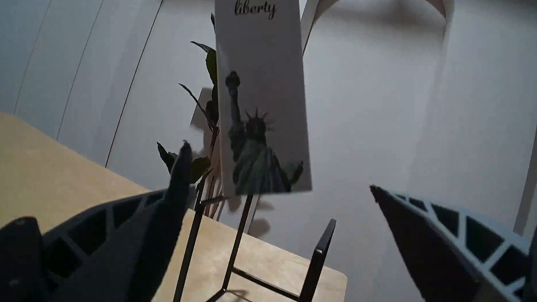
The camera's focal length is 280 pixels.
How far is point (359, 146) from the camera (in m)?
1.569
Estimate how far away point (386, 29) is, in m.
1.648
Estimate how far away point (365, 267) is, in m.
1.439
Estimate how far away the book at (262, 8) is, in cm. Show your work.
Real size ≈ 4.0 cm
Edges: (215, 12), (299, 6)
Apparent size = √((299 - 215)² + (12 - 6)²) = 84 px
Depth = focal length · real size / apparent size = 280 · 4.0 / 84 = 13.3 cm
